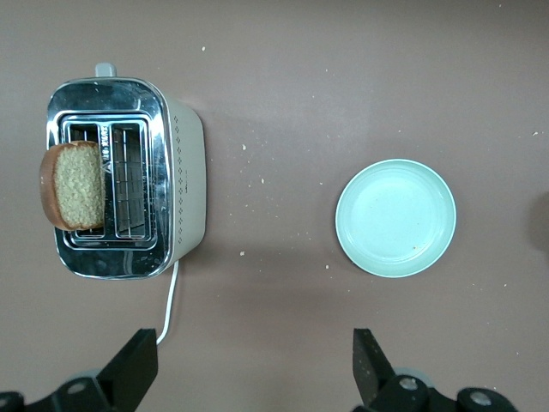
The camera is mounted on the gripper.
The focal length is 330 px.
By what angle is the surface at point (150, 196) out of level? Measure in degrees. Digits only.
6
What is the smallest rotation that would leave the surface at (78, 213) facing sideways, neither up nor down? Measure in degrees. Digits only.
11
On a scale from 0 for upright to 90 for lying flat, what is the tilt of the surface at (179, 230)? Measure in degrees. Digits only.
1
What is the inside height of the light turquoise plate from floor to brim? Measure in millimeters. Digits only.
12
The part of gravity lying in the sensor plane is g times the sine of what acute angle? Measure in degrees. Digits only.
6
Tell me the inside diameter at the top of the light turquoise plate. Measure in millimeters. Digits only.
183
